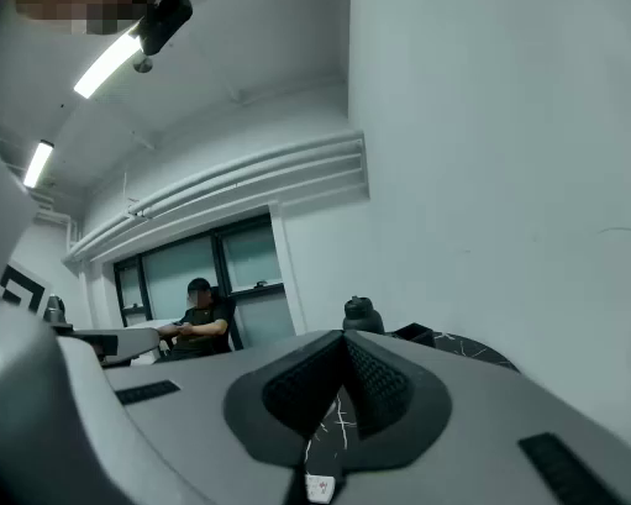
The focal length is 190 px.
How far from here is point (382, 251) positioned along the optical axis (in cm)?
167.2

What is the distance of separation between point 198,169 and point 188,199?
0.491m

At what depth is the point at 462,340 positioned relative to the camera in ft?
1.549

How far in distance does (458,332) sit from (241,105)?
2848 mm

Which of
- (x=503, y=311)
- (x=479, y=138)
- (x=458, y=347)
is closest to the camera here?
(x=479, y=138)

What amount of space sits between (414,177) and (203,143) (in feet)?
7.914

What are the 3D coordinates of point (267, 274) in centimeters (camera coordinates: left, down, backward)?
(56.9, 26.3, -221.6)

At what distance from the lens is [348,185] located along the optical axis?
1.743m

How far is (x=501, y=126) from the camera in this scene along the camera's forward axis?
21.4cm

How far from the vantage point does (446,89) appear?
32.0 centimetres

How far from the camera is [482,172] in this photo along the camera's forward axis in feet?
1.041

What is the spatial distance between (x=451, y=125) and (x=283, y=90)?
2.179 meters

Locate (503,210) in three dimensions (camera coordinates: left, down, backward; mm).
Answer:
(-413, -90, -285)

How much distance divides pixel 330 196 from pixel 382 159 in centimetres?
79.0

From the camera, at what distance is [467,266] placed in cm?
46.9

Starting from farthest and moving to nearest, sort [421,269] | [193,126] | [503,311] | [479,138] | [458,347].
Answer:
1. [193,126]
2. [421,269]
3. [458,347]
4. [503,311]
5. [479,138]

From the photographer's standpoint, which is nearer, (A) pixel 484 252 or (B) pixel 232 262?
(A) pixel 484 252

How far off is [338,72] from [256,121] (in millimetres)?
1113

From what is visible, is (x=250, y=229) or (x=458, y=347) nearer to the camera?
(x=458, y=347)

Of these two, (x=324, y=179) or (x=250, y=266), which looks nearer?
(x=324, y=179)

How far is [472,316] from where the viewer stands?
0.476 meters

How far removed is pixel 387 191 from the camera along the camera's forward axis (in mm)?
1119

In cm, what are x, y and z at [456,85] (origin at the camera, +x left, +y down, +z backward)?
(-33.5, -41.9, -28.1)
